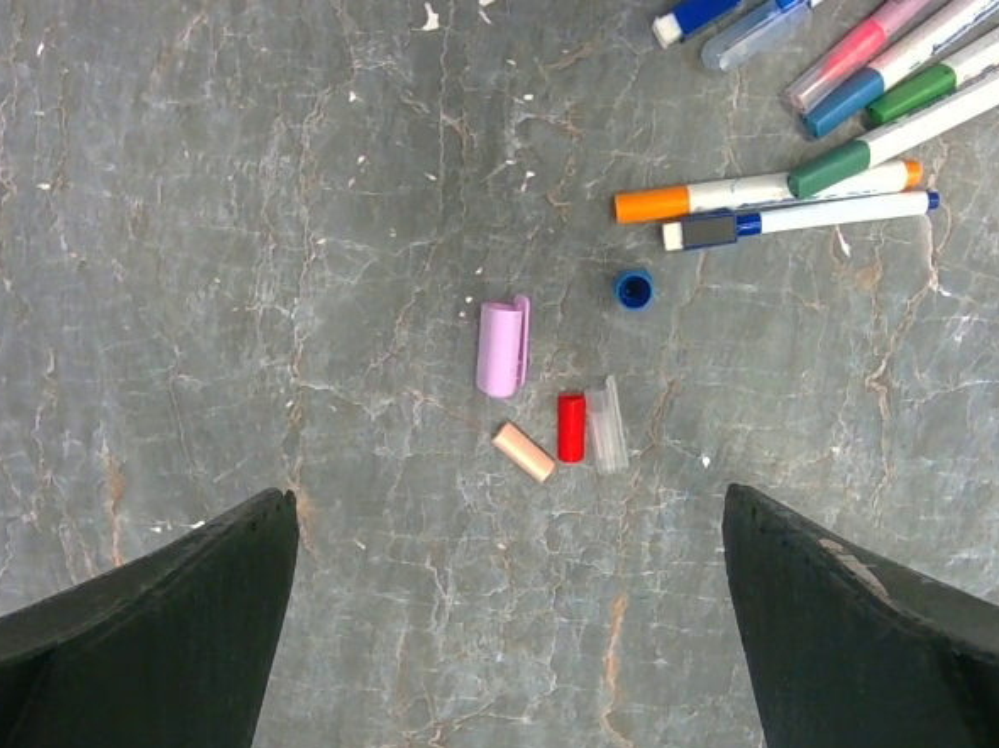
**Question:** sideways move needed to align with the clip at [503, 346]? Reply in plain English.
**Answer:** 0.1 inches to the left, roughly.

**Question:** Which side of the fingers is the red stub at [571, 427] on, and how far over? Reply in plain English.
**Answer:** Something like 1.1 inches to the right.

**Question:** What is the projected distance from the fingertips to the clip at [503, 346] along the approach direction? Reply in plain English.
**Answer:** 5.6 inches along the approach axis.

